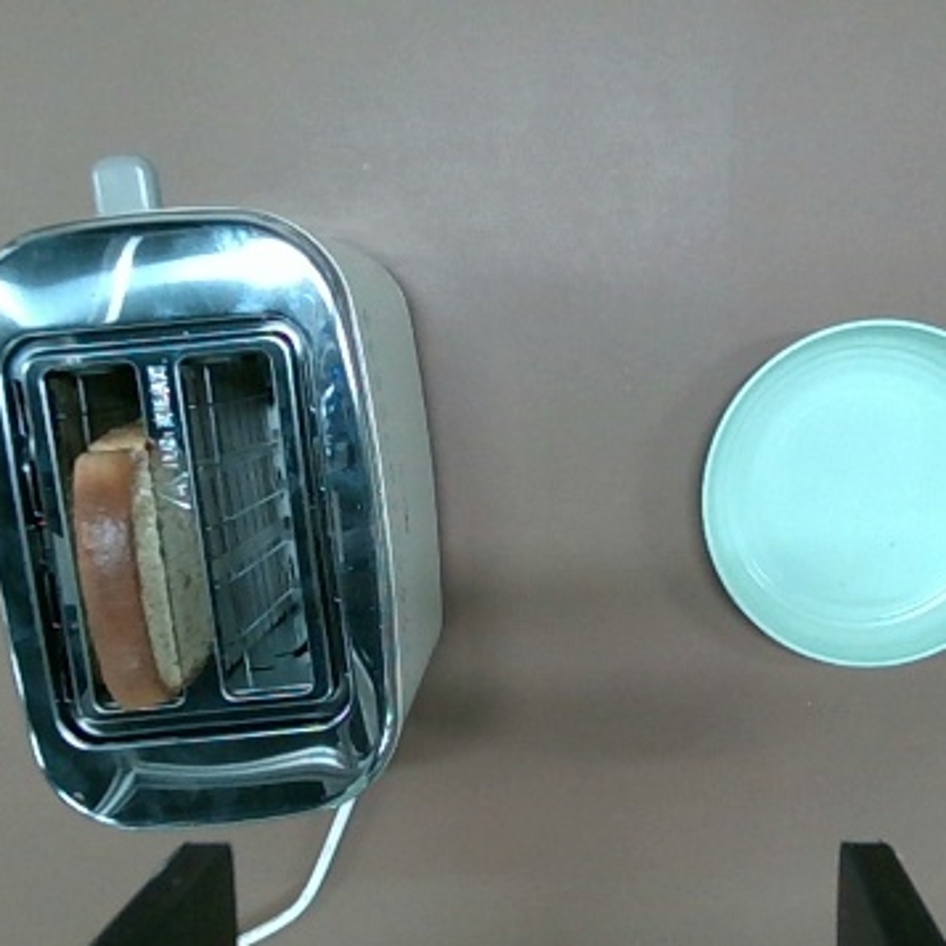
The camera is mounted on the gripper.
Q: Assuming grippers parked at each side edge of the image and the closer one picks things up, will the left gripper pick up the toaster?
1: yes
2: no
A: 1
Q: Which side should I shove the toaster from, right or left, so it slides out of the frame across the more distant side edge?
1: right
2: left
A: 2
